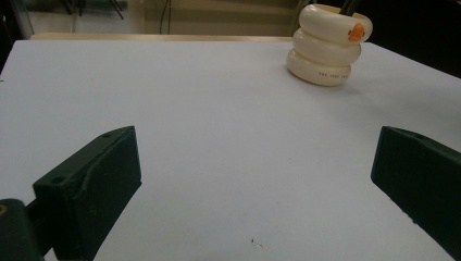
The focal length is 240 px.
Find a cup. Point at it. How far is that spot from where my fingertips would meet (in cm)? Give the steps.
Where the fingertips would meet: pixel (251, 134), depth ~ 11.2 cm
Cup: pixel (332, 33), depth ~ 31.4 cm
Forward = object depth - fingertip depth = 31.4 - 11.2 = 20.2 cm
Right of the fingertips ~ 12.6 cm
Down from the fingertips ~ -13.2 cm
Total distance = sqrt(forward**2 + right**2 + down**2) = sqrt(20.2**2 + 12.6**2 + (-13.2)**2) = 27.2 cm
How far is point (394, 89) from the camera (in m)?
0.41
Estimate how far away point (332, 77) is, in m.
0.34
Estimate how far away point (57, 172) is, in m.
0.06
